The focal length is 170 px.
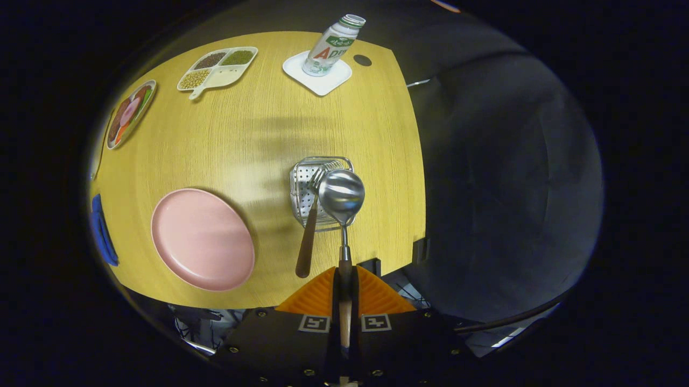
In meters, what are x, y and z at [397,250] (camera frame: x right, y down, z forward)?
(0.124, 0.162, 0.418)

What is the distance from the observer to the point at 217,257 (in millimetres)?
219

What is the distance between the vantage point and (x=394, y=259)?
1.365ft

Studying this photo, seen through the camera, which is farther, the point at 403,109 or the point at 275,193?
the point at 403,109

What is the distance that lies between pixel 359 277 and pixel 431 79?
2.484 feet

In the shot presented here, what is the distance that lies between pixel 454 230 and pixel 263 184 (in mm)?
706

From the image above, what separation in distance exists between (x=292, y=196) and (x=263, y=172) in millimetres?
71

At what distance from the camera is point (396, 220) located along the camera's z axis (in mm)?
408

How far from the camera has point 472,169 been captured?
18.89 inches

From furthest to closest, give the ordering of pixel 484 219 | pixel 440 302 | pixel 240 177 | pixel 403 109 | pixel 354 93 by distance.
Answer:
pixel 440 302 > pixel 484 219 > pixel 403 109 > pixel 354 93 > pixel 240 177

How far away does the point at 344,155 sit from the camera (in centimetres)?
33.5

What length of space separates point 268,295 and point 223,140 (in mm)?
355

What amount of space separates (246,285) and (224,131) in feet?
1.091

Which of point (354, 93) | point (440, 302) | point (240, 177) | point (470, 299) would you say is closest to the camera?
point (240, 177)

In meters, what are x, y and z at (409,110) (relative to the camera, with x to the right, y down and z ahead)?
(0.170, -0.278, 0.415)

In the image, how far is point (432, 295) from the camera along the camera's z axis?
859 mm

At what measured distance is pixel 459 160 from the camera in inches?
20.27

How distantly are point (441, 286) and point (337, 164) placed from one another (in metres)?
0.966

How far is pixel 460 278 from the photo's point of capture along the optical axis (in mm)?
622

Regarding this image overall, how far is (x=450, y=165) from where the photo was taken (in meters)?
0.558

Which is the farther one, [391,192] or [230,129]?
[391,192]

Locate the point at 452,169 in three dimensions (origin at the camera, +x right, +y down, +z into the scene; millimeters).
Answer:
(381, -113, 555)

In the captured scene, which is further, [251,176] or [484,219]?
[484,219]
